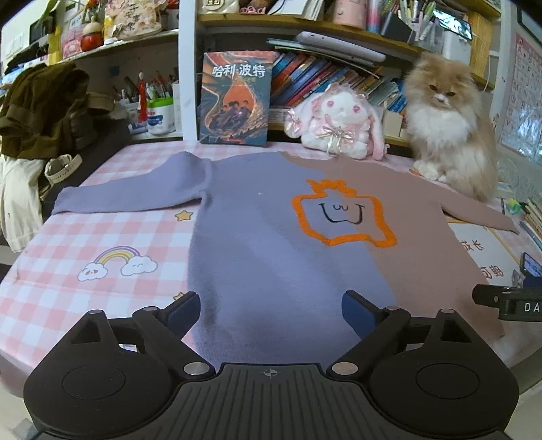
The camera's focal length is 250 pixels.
What's the camera depth reading for point <279, 120>? A rough figure will do. Don't use digits.
sixty centimetres
Point to a book. Answer 'none' if you can't see it.
<235, 98>
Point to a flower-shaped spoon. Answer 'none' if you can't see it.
none
From the camera, how far is the sweater at <271, 244>? A rough figure will do. Don't use digits. Answer 'none' if you can't see it.
twenty-nine centimetres
Locate a fluffy cat with one point. Answer 'none' if you can't see it.
<451, 132>
Where in the image can you see a purple sleeve? Answer 'none' if you can't see it.
<132, 196>
